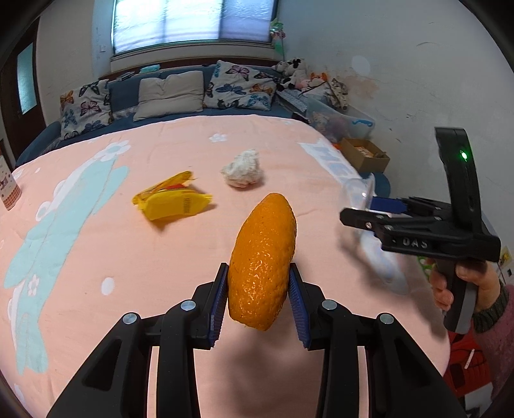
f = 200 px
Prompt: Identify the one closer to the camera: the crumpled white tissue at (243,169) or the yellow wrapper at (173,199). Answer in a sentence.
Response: When the crumpled white tissue at (243,169) and the yellow wrapper at (173,199) are compared by distance to the camera, the closer is the yellow wrapper.

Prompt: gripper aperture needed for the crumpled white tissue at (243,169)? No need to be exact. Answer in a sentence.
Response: The crumpled white tissue at (243,169) is approximately 55 mm in width.

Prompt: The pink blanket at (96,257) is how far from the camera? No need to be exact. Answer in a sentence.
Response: The distance from the camera to the pink blanket at (96,257) comes out to 189 mm.

